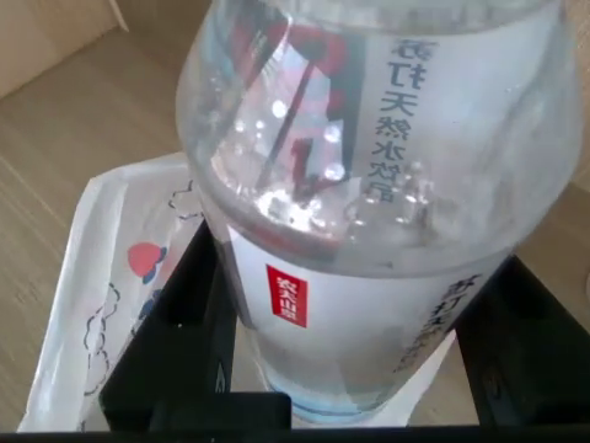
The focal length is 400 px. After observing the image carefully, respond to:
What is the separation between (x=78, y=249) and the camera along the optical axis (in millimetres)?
243

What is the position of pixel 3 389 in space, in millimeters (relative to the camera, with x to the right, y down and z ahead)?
(-222, 128, 306)

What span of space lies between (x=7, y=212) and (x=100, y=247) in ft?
0.63

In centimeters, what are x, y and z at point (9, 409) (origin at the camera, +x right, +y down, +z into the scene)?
(-21.3, 14.0, 30.0)

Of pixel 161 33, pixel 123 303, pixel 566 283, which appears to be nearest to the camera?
pixel 123 303

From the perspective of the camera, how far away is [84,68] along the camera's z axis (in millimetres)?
454

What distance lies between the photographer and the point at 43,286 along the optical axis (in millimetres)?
342

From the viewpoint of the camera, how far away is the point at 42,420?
0.666 ft

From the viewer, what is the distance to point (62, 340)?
22.3cm

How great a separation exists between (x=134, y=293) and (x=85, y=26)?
34.3cm

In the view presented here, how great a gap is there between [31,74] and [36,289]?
9.79 inches

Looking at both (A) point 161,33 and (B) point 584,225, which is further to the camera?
(A) point 161,33

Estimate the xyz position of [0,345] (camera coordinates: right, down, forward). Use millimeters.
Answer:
(-234, 98, 321)

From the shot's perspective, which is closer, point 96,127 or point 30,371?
point 30,371

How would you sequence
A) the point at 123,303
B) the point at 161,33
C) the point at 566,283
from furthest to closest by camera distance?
1. the point at 161,33
2. the point at 566,283
3. the point at 123,303

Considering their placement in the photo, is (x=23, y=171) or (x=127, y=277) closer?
(x=127, y=277)

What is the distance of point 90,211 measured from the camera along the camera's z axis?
0.25 meters

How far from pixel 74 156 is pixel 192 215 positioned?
0.554 feet

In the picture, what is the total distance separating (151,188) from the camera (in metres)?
0.27

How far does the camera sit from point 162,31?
0.48 metres

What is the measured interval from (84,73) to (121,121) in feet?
0.29

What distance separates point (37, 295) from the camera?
1.111ft

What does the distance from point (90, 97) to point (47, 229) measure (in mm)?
157
